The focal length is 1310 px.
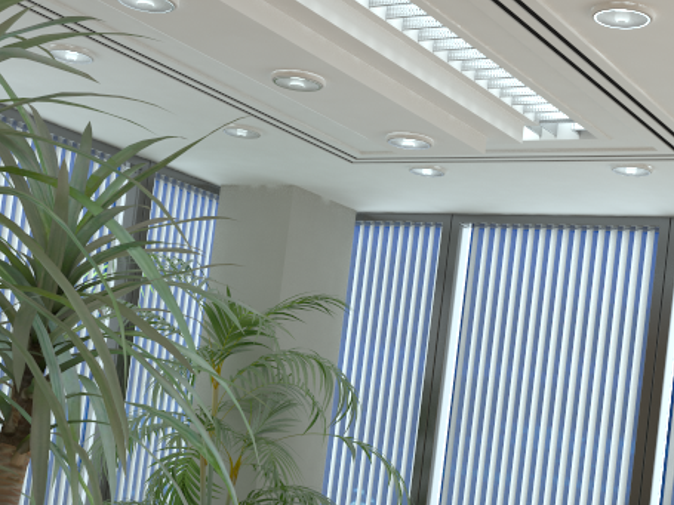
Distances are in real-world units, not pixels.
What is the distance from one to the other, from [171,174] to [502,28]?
394 centimetres

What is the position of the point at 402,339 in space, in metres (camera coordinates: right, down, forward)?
(0.46, 0.61, 9.11)

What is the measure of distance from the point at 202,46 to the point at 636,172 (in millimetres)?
2793

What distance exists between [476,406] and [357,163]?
6.62 feet

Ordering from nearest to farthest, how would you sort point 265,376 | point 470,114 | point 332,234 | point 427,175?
point 470,114 → point 427,175 → point 265,376 → point 332,234

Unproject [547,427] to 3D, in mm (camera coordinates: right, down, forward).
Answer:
(1369, 1136, 8416)

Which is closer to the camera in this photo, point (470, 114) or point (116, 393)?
point (116, 393)

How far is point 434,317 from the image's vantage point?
8831mm

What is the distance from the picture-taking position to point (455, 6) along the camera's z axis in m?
4.85

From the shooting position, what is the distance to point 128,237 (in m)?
1.51

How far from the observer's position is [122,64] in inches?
245

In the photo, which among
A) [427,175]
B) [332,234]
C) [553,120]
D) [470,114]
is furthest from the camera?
[332,234]

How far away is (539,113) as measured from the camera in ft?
20.6

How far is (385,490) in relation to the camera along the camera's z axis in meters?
8.95

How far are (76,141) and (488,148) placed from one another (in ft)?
8.20

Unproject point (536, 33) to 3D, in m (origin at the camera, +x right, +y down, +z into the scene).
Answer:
(0.75, -0.82, 5.01)

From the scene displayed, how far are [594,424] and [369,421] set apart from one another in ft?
5.42

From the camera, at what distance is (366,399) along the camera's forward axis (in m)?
9.17

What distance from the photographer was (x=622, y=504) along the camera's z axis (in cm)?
799

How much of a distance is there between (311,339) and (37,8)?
3.86 meters

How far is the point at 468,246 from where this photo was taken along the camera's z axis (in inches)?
353

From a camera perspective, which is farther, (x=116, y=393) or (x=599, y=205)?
(x=599, y=205)

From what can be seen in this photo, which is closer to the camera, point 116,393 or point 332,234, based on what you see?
point 116,393
